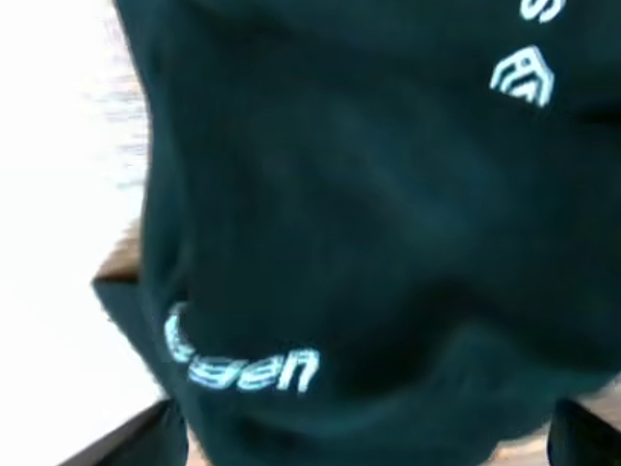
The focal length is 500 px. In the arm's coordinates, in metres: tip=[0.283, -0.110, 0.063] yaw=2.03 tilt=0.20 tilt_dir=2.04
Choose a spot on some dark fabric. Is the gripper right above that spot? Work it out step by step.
Dark fabric: pixel (429, 244)
Where the gripper would land: (324, 254)
Error right in the image ≈ 0.035 m
Error up in the image ≈ 0.001 m
Image right, in the arm's axes = (cos(yaw), sin(yaw)) = (cos(2.03), sin(2.03)) = (-0.443, 0.896)
Image up, in the arm's axes = (-sin(yaw), cos(yaw)) = (-0.896, -0.443)
Move = error right × image right + error up × image up = 0.035 × (-0.443, 0.896) + 0.001 × (-0.896, -0.443) = (-0.016, 0.031) m
Goal = tip + move = (0.283, -0.110) + (-0.016, 0.031) = (0.267, -0.079) m
Distance to move = √((-0.016)² + 0.031²) = 0.035 m
Lined up (within 0.02 m)? 0.035 ≥ 0.02, so no
